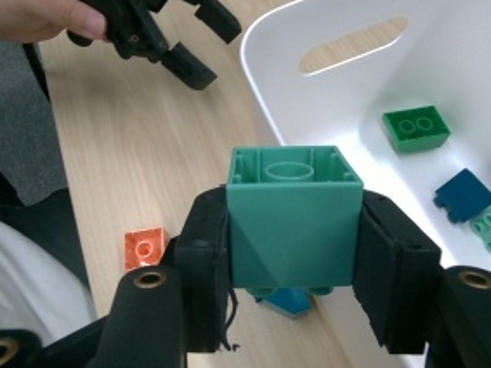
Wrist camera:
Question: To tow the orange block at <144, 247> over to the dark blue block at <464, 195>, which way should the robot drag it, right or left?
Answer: right

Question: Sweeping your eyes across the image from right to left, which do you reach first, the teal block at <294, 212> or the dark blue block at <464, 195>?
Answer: the dark blue block

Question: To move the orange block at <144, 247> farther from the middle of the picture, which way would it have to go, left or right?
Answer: left

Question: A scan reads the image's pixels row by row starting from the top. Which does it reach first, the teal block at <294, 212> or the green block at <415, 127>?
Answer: the green block

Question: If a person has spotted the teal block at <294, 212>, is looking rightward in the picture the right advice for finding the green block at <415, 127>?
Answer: yes

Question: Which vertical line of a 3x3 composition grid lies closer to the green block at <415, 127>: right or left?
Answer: right

